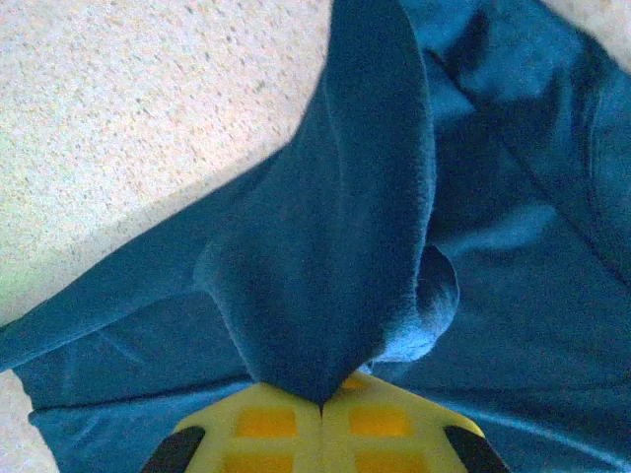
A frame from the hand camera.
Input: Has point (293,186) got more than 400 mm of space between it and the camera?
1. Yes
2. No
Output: 2.
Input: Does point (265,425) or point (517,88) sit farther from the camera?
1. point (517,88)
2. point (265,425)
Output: 1.
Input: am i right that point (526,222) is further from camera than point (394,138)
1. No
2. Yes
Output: 2.
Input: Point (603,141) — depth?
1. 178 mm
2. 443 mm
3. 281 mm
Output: 1.
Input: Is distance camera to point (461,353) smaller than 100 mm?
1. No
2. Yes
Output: 1.
